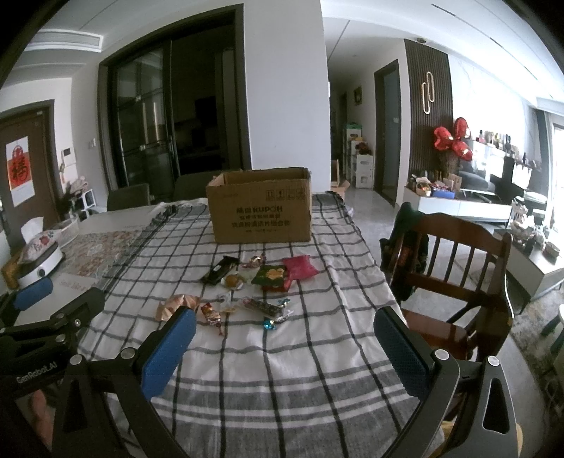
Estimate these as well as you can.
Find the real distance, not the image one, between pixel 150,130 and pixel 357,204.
8.7 feet
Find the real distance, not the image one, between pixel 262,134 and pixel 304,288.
4.6 feet
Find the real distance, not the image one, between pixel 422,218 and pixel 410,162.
7.2 feet
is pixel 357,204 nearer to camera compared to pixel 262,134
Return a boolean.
false
